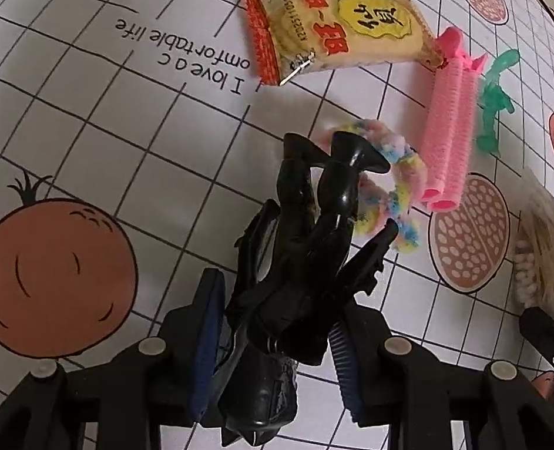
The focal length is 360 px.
[INFO] larger camera distance the yellow snack packet at [336, 33] or the green clip at [492, 107]: green clip
[INFO] point [188, 185] depth (from camera) (cm): 13.1
[INFO] the green clip at [492, 107] distance from the pink hair roller at [448, 130] (cm): 5.9
[INFO] sensor-to-pastel scrunchie at [406, 178] distance (cm): 13.4
